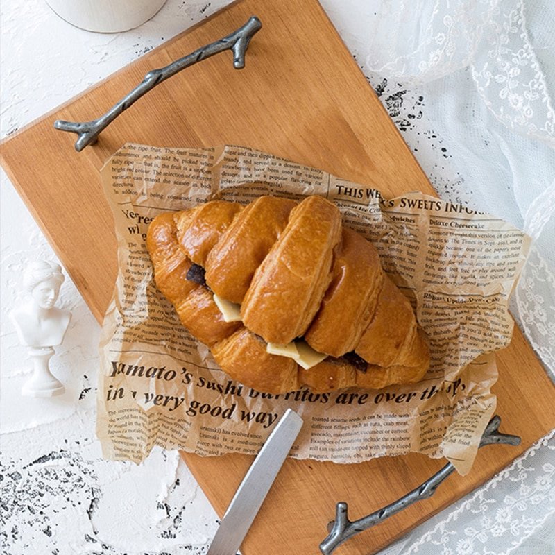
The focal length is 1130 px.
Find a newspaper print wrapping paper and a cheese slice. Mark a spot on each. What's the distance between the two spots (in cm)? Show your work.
Newspaper print wrapping paper: pixel (336, 421), depth: about 60.6 cm
Cheese slice: pixel (297, 353), depth: about 56.3 cm
Gap in the image plane: about 4.5 cm
Depth gap = 60.6 - 56.3 = 4.3 cm
Straight-line distance = sqrt(gap in the image plane^2 + depth gap^2) = sqrt(4.5^2 + 4.3^2) = 6.2 cm
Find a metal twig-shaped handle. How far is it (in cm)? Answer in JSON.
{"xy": [160, 76], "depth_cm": 57.1}
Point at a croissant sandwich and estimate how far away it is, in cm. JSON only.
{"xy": [286, 296], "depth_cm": 54.2}
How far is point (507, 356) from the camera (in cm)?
60.9
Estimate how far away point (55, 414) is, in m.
0.65
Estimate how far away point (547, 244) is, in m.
0.61
